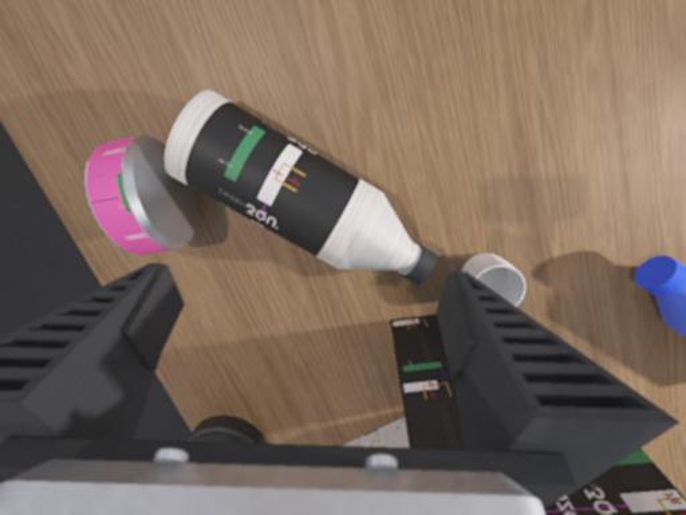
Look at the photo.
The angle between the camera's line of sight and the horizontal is 70 degrees.
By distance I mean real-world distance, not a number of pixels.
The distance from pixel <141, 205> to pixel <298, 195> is 10.2 centimeters.
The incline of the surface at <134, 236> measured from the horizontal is 32 degrees.
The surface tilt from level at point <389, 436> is 90 degrees.
